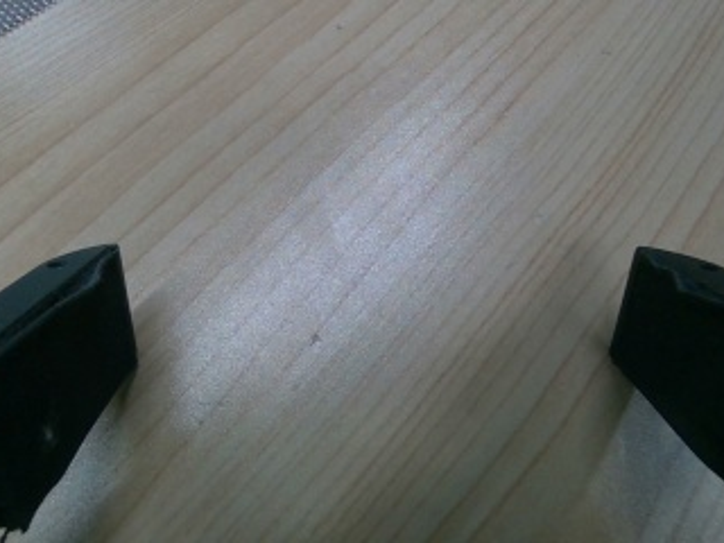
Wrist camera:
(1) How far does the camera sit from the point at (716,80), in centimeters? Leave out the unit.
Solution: 12.9
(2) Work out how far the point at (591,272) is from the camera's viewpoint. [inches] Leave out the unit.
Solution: 4.2
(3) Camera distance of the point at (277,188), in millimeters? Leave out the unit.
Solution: 110
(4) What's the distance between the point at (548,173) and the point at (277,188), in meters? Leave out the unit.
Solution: 0.063
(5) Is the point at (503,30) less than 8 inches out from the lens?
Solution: yes
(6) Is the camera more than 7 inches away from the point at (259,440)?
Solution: no
